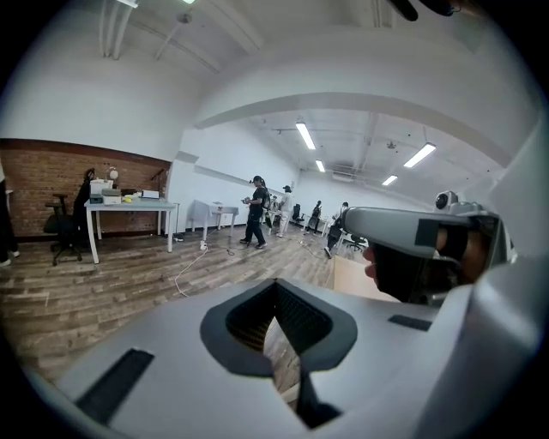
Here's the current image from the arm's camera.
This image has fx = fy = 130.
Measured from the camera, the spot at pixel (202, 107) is 154 centimetres away.
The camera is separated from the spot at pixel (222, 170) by 279 centimetres.
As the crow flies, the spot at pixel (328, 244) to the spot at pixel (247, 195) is 284 centimetres.
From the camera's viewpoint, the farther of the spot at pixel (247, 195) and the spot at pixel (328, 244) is the spot at pixel (247, 195).
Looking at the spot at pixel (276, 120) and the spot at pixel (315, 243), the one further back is the spot at pixel (315, 243).
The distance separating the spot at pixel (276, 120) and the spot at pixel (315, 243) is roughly 387 centimetres.
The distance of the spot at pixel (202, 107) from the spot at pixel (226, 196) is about 211 centimetres.
